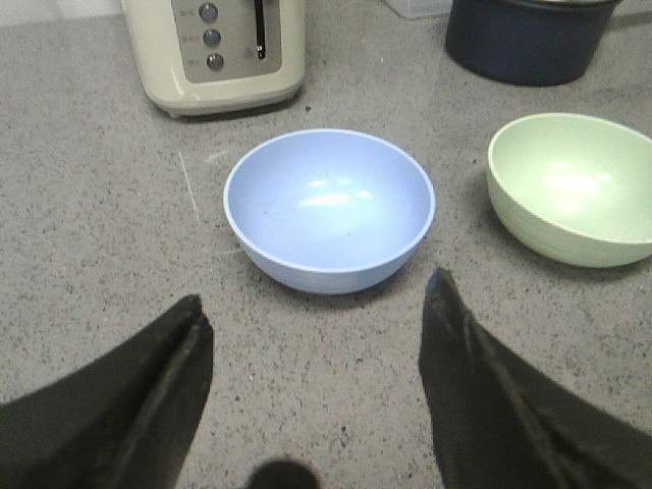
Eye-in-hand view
end effector lateral offset to the green bowl at (568, 175): Right: 19 cm
range to the green bowl at (568, 175): 38 cm
axial distance tip to the blue bowl at (329, 208): 25 cm
